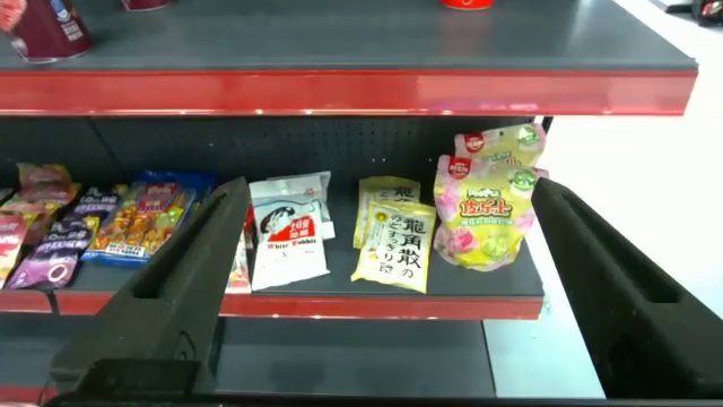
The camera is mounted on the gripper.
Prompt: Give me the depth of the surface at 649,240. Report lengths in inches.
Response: approximately 55.6 in

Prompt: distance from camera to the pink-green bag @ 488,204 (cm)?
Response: approximately 60.6 cm

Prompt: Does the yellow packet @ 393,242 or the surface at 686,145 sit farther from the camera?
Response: the surface at 686,145

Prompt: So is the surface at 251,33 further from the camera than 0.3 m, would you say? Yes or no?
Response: yes

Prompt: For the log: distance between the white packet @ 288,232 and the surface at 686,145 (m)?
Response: approximately 1.977 m

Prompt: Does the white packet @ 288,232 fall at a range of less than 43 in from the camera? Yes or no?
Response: yes

